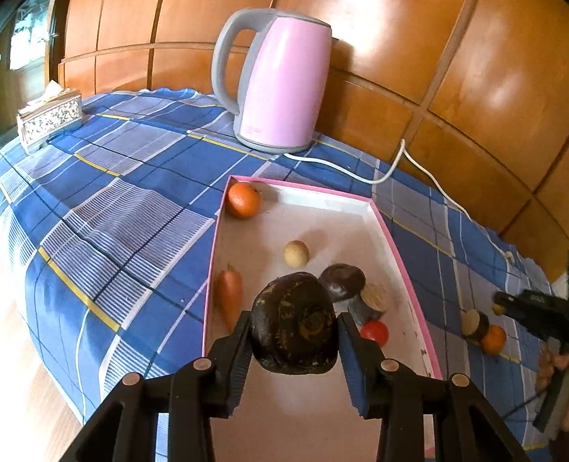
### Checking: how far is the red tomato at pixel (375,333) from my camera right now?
18.2 cm

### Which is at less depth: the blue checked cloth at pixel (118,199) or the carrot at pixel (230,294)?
the carrot

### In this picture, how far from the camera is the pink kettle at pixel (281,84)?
32.7 cm

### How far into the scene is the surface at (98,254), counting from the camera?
19.5 cm

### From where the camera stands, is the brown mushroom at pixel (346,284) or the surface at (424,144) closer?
the brown mushroom at pixel (346,284)

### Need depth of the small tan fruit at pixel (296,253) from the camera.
22.8 cm

